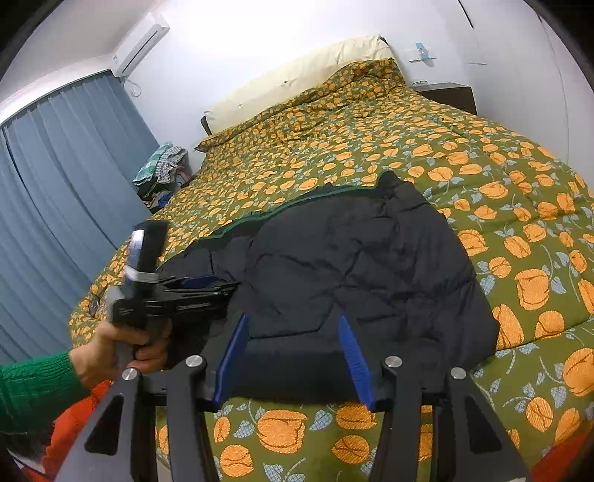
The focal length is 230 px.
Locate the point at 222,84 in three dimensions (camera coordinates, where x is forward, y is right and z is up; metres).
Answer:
(1.479, -0.614, 1.481)

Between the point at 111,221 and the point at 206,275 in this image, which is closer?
the point at 206,275

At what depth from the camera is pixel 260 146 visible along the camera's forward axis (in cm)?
118.6

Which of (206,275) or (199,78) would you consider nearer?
(206,275)

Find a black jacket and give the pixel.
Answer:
(364, 267)

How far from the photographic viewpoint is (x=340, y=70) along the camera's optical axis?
1111 mm

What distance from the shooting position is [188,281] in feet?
0.958

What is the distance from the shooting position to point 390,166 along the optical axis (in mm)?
410

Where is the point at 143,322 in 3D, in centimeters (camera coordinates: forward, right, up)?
(18.4, -14.9, -6.6)

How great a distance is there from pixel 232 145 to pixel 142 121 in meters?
1.477

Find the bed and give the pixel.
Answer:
(501, 178)

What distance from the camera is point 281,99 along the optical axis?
134.5 centimetres

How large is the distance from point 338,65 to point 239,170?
104.3cm

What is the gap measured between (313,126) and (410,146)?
86.5 centimetres

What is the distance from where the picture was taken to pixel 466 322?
123mm

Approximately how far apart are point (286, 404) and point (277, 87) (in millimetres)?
1781

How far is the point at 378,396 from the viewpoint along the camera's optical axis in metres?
0.060

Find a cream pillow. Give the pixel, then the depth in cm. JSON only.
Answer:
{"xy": [297, 79], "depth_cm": 125.3}

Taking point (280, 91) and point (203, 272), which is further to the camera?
point (280, 91)

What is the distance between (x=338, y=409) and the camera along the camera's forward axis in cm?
13.1
